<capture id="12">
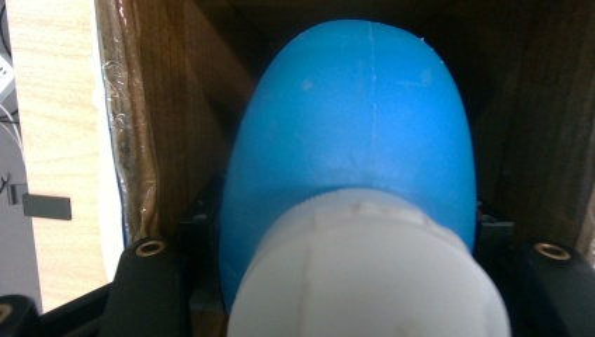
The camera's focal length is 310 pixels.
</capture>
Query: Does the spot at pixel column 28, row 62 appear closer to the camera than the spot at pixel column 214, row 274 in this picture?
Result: No.
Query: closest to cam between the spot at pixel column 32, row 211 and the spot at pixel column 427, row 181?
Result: The spot at pixel column 427, row 181.
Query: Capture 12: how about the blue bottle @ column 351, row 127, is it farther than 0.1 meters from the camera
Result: No.
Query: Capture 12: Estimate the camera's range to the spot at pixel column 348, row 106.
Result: 0.077 meters.
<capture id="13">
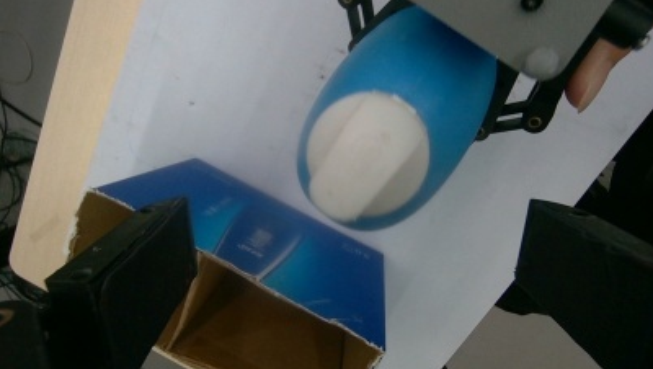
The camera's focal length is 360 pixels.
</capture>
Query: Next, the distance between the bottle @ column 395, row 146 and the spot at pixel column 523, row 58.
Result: 0.038 meters.
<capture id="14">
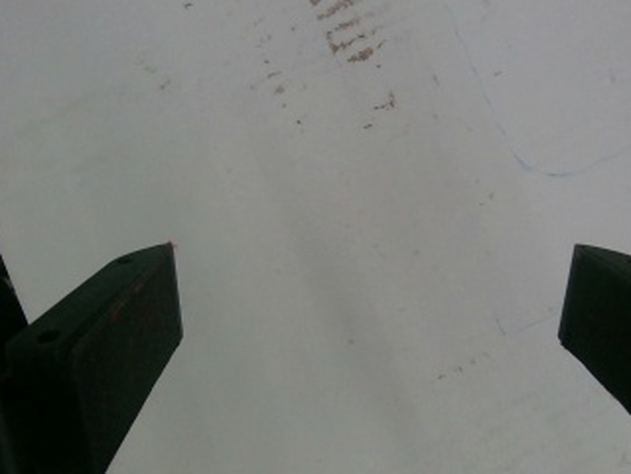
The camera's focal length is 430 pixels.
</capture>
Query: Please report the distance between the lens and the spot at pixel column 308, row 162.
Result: 0.256 meters.
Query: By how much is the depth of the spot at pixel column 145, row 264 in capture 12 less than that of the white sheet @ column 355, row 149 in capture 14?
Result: 0.184 meters.
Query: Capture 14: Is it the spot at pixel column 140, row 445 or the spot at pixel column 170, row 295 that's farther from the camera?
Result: The spot at pixel column 140, row 445.
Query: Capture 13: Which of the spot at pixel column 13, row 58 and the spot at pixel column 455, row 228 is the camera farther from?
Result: The spot at pixel column 13, row 58.
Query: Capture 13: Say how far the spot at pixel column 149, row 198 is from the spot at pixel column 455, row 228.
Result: 0.307 meters.
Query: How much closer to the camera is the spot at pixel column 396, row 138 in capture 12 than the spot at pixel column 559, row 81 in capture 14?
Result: 0.185 meters.
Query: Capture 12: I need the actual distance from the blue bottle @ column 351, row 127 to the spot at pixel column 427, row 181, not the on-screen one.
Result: 0.024 meters.
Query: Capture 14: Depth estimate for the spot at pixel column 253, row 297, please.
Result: 0.252 meters.
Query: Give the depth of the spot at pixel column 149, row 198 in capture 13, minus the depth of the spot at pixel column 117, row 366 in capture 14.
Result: 0.210 meters.
